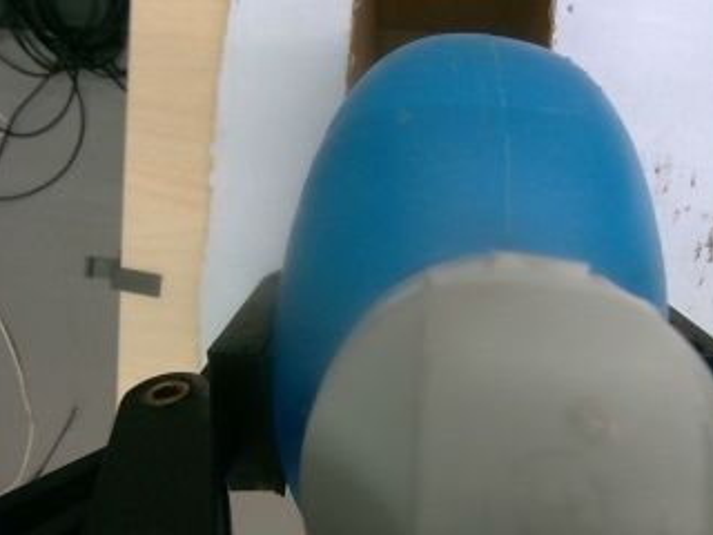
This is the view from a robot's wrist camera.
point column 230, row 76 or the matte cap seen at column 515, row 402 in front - The matte cap seen at column 515, row 402
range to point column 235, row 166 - 16.7 inches
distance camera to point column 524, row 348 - 2.3 inches
